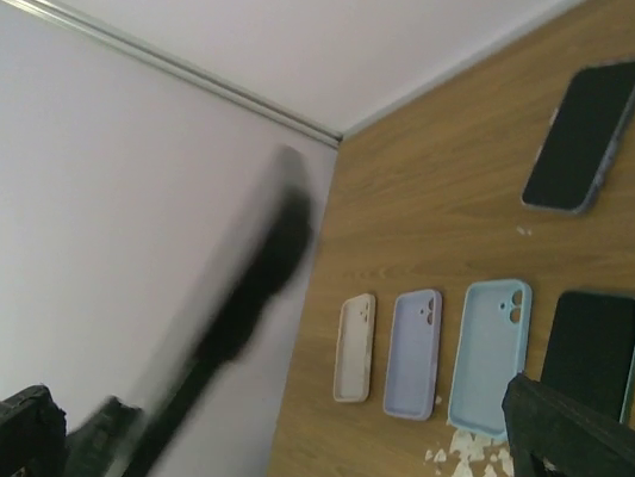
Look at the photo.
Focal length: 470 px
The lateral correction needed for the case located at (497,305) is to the right.
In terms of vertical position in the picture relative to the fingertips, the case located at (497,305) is further up.
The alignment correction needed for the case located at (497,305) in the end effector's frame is 22 centimeters to the right and 19 centimeters down.
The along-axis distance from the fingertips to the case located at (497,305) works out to 33 centimeters.
